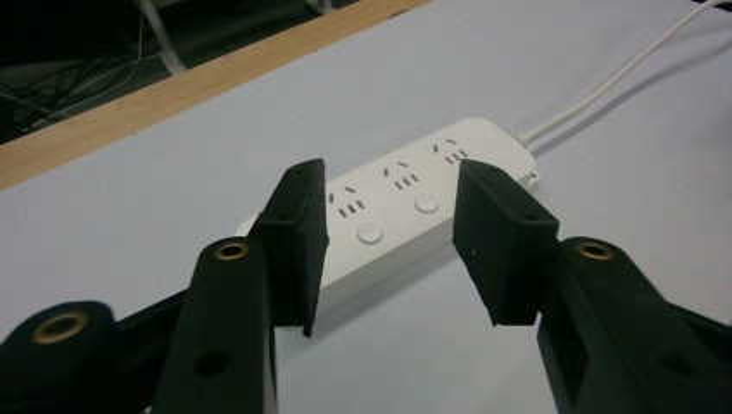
Let me know the depth of the strip near column 406, row 202.
roughly 24.0 centimetres
Is the spot at pixel column 151, row 68 more than 200 centimetres from where the picture was taken? Reply YES or NO.
NO
For this image, determine the depth of the spot at pixel column 444, row 266.
roughly 24.5 centimetres
Tell me the distance between the camera and the spot at pixel column 187, row 73.
roughly 43.2 centimetres
